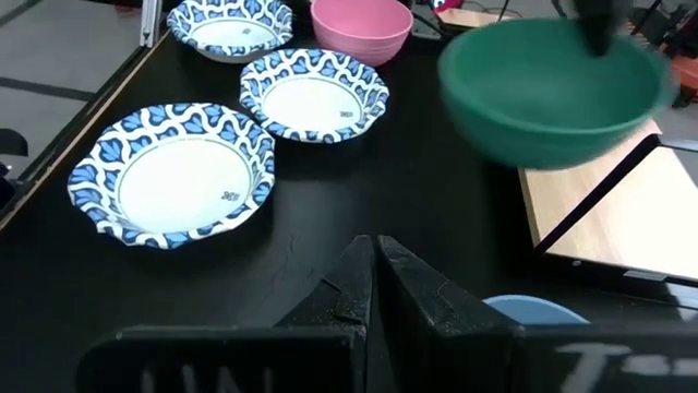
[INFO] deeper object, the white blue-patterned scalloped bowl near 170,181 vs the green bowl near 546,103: the white blue-patterned scalloped bowl
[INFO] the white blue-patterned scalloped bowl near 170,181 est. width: 7.1 inches
